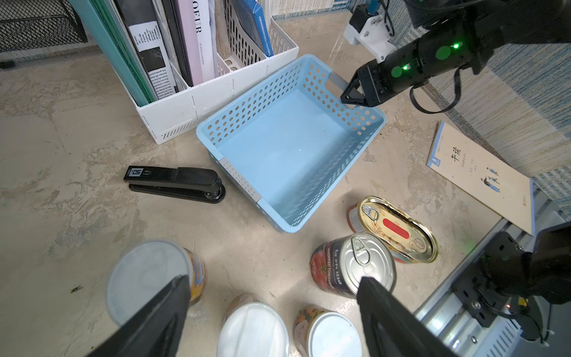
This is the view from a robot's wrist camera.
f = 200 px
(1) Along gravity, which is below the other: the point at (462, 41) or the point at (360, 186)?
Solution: The point at (360, 186)
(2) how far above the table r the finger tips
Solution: Roughly 9.4 inches
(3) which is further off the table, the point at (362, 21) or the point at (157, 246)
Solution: The point at (362, 21)
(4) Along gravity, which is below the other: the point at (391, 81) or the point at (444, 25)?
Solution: The point at (391, 81)
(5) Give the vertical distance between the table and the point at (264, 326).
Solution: Roughly 4.9 inches
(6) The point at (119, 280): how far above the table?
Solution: Roughly 5.6 inches
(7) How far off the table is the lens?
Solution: Roughly 13.6 inches
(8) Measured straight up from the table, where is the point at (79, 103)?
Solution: Roughly 0.0 inches
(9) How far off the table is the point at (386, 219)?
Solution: Roughly 1.6 inches
